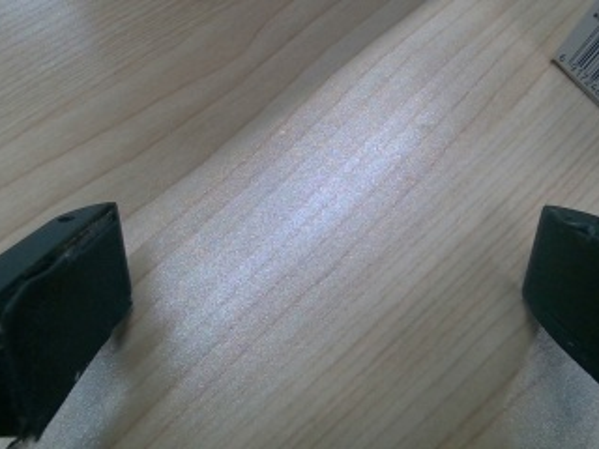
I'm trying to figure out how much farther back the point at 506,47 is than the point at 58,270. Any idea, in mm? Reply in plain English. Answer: Looks like 63 millimeters.
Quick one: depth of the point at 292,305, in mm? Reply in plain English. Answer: Depth: 97 millimeters.
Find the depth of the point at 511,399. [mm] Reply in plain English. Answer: Roughly 89 millimeters from the viewpoint.
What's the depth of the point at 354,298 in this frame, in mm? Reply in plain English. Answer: Looks like 97 millimeters.
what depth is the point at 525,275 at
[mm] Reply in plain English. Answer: 100 millimeters or so.
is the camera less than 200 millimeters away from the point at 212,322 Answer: Yes.
